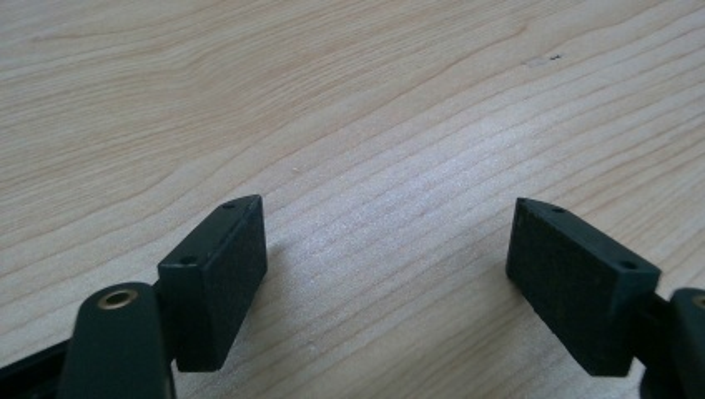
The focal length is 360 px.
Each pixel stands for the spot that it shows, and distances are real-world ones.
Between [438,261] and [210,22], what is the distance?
13.9cm

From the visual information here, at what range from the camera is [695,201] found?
0.12 m

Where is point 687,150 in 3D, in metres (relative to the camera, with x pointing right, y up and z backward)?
(0.121, 0.018, -0.129)

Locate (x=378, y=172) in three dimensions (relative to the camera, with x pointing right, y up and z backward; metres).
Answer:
(0.009, 0.010, -0.127)

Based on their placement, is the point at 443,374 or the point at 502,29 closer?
the point at 443,374

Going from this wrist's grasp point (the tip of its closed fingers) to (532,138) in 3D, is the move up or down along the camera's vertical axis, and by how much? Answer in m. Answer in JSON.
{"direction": "up", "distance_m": 0.030}

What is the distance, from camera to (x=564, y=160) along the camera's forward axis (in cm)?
12.8

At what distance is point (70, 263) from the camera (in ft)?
0.36

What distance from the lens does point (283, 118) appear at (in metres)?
0.14

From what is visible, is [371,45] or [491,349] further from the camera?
[371,45]

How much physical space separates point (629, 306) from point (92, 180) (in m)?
0.15

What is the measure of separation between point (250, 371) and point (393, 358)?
1.51 inches

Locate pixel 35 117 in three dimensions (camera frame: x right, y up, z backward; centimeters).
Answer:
(-11.9, 3.1, -13.4)

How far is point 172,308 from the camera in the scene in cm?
6.2

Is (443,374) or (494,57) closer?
(443,374)

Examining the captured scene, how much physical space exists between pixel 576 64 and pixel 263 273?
146mm

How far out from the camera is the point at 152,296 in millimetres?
57

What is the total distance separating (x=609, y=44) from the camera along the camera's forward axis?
0.15 meters

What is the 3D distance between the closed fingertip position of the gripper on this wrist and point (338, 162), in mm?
29

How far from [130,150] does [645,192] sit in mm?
181

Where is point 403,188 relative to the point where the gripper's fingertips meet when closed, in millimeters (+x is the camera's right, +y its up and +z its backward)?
(8, 11, -10)

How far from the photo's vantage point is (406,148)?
13.0 cm

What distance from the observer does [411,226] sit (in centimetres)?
11.8

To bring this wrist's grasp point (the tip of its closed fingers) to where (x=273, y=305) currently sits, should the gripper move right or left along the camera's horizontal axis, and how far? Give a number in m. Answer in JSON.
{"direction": "left", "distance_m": 0.031}
